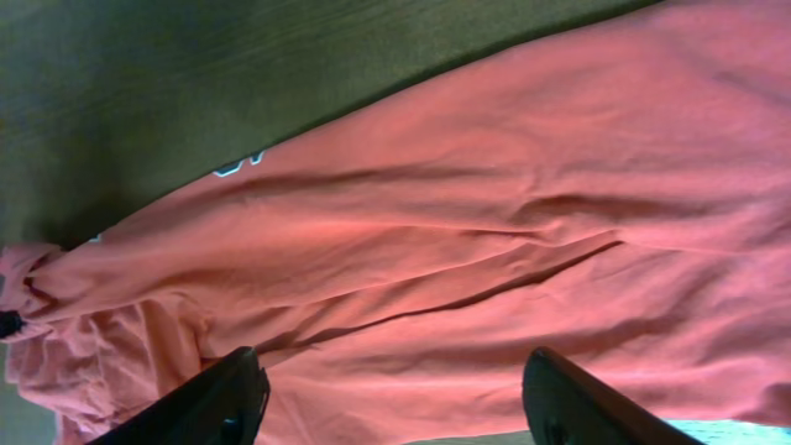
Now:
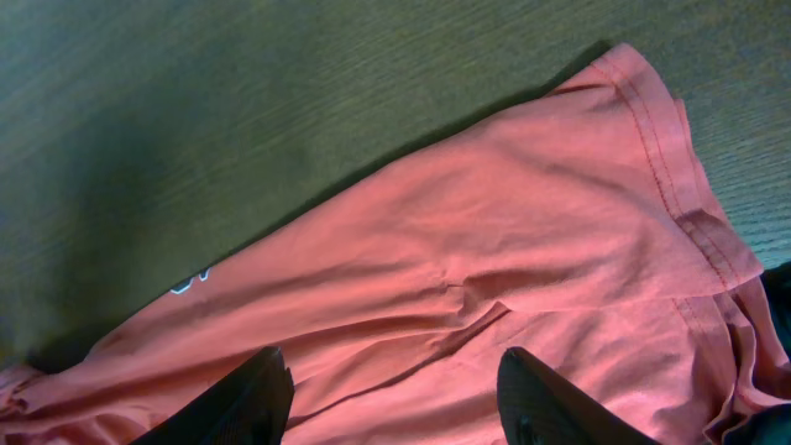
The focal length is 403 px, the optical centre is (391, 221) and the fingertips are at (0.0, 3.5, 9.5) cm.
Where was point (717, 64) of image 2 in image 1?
out of view
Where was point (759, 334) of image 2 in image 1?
out of view
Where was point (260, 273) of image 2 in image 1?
[324, 161]
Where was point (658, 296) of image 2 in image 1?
out of view
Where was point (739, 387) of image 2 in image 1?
out of view
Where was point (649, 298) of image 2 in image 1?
out of view
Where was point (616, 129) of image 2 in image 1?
out of view
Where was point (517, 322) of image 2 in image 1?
[623, 258]
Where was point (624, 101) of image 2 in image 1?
out of view
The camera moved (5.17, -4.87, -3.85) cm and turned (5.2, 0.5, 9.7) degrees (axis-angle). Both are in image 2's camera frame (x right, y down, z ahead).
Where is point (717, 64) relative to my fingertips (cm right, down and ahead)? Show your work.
In image 1: out of view, so can't triangulate
Depth: about 22.1 cm
Right of the camera: about 18.1 cm
Down from the camera: about -8.7 cm
Offset = (right, down, depth) - fingertips = (18.1, -8.7, 22.1) - (0.0, 3.5, 9.5) = (18.1, -12.2, 12.6) cm
Would the fingertips close on that exact spot? no
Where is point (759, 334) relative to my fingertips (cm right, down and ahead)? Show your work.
In image 1: out of view, so can't triangulate
Depth: about 22.1 cm
Right of the camera: about 20.4 cm
Down from the camera: about 6.3 cm
Offset = (right, down, depth) - fingertips = (20.4, 6.3, 22.1) - (0.0, 3.5, 9.5) = (20.4, 2.8, 12.6) cm
Would the fingertips close on that exact spot? no
